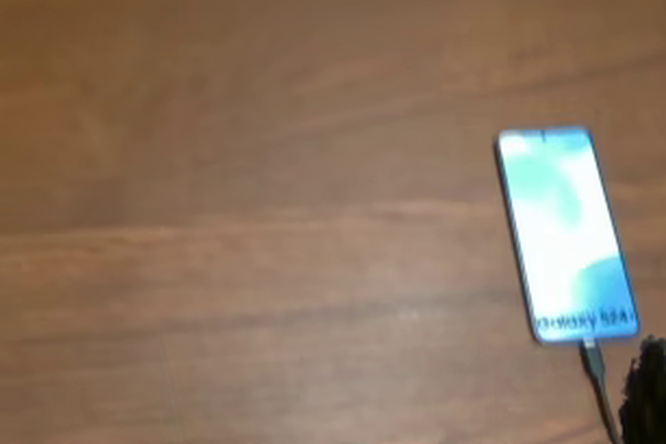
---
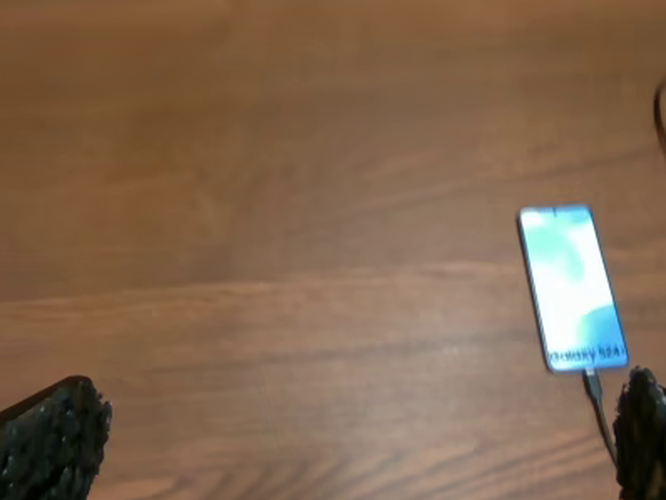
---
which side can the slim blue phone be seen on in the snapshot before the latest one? right
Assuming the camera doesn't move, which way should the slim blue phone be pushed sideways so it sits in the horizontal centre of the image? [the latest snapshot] left
